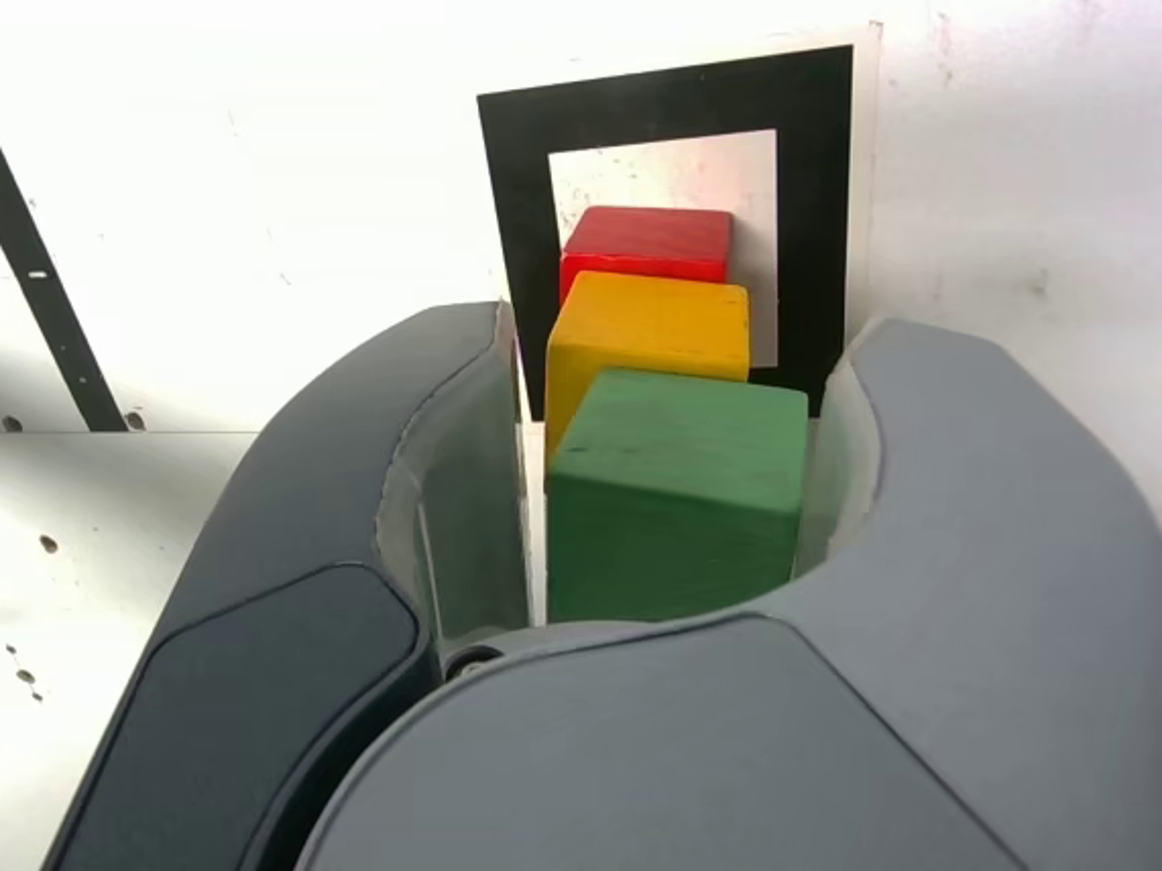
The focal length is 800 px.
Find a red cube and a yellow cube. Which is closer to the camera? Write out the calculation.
Red cube: pixel (648, 241), depth ~ 20.1 cm
Yellow cube: pixel (621, 320), depth ~ 16.9 cm
Comparison: 16.9 < 20.1
Closer to the camera: yellow cube
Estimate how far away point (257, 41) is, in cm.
22.9
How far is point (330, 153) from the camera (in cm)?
24.0
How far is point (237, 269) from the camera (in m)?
0.269
